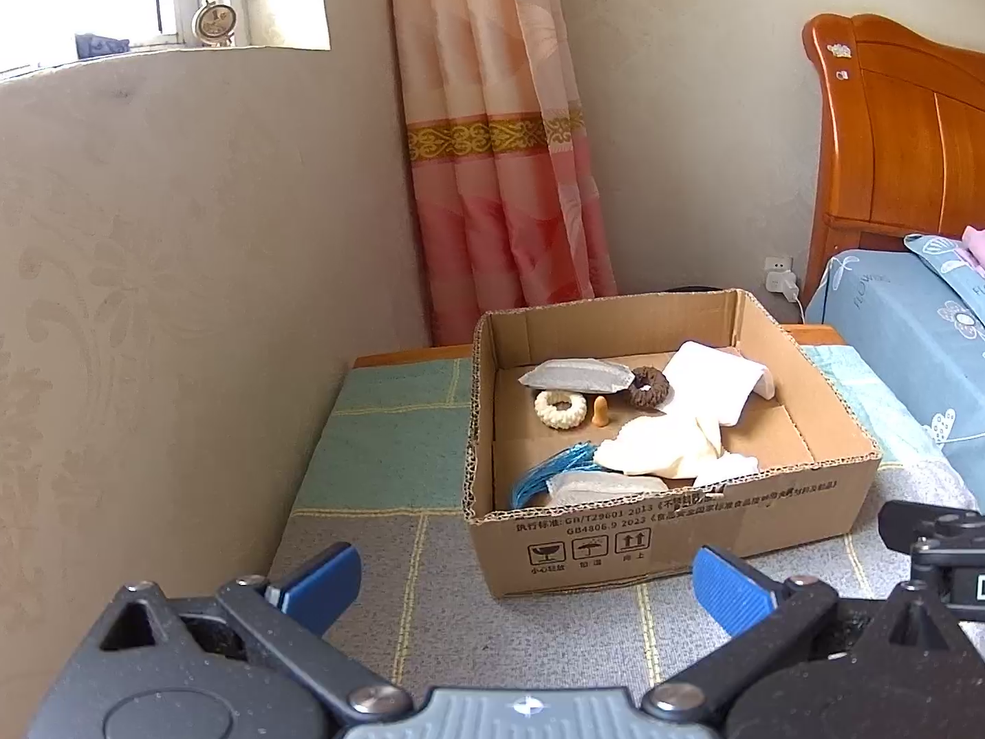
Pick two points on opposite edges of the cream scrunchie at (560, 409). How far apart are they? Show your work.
Physical size: about 4.2 cm
Edge pixels: (534, 410), (587, 410)
Size in pixels = 587 - 534 = 53 px
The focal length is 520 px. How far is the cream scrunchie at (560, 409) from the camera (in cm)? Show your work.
Distance = focal length * physical size / size in pixels = 520 * 4.2 / 53 = 41.2 cm
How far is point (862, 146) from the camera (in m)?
0.89
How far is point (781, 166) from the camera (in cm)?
110.6
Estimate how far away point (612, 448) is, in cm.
34.9
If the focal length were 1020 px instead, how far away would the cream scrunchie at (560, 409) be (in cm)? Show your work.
Distance = focal length * physical size / size in pixels = 1020 * 4.2 / 53 = 80.8 cm
